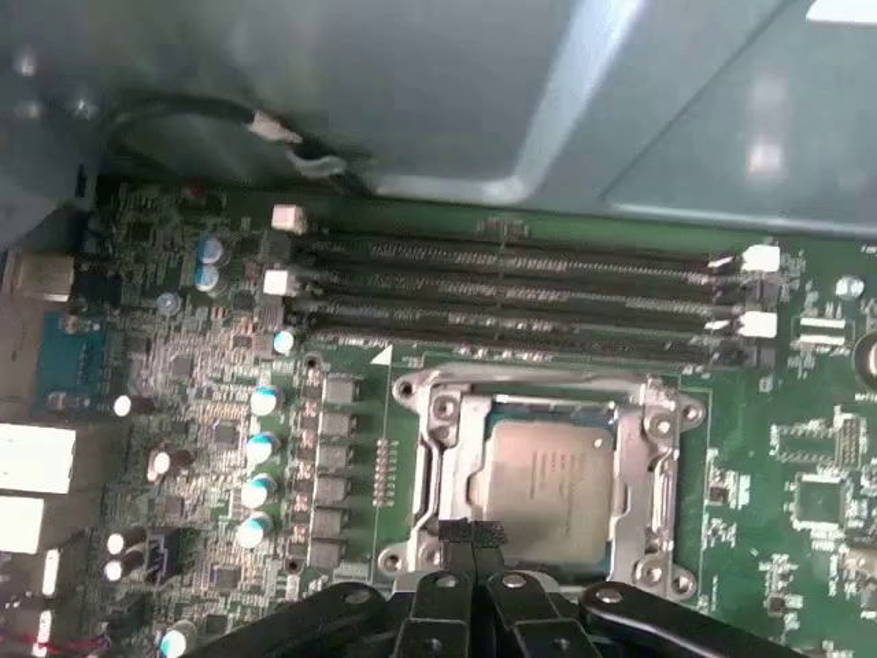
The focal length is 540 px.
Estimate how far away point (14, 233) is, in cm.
14.2
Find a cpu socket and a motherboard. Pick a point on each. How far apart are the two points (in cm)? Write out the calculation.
Cpu socket: pixel (565, 455), depth: about 17.0 cm
Motherboard: pixel (339, 373), depth: about 17.8 cm
Difference across the image: about 7.7 cm
Depth difference = 17.8 - 17.0 = 0.8 cm
Distance = sqrt(difference across the image^2 + depth difference^2) = sqrt(7.7^2 + 0.8^2) = 7.7 cm
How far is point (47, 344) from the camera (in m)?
0.165
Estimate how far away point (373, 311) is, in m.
0.180
